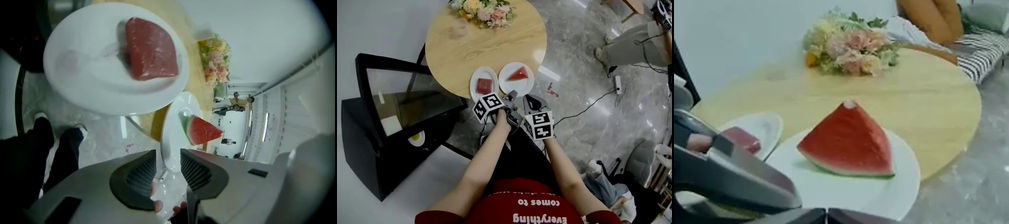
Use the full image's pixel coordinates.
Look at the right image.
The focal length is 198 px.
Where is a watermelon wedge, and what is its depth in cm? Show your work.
Position in the image: (848, 137)
Endpoints: (822, 119), (872, 176)
Apparent size = sqrt((872 - 822)^2 + (176 - 119)^2) = 76 px
Real size: about 6.7 cm
Depth = focal length * real size / apparent size = 198 * 6.7 / 76 = 17.5 cm
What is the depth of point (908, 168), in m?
0.168
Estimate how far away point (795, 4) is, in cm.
98.3
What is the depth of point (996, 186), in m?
0.766
